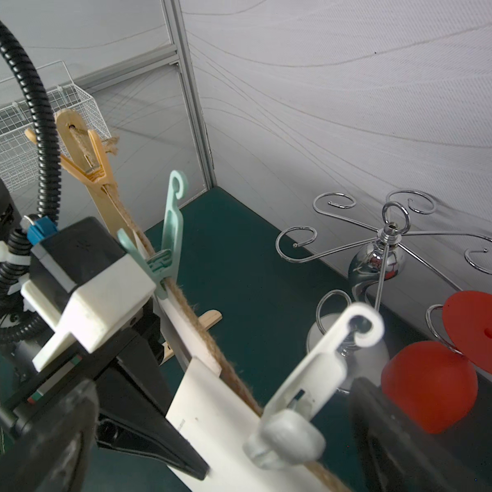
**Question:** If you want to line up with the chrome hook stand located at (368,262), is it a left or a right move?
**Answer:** Right.

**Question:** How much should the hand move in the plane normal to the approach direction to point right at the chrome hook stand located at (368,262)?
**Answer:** 17.8cm to the right, then 8.7cm down.

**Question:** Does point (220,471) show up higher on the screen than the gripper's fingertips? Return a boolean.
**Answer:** False.

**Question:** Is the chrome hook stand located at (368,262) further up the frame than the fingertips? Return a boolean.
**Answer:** True.

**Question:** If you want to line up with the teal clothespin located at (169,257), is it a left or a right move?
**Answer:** Left.

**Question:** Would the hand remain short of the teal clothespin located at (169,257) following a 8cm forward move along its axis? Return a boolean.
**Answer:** False

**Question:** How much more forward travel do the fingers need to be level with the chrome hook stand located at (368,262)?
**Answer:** 23.2cm.

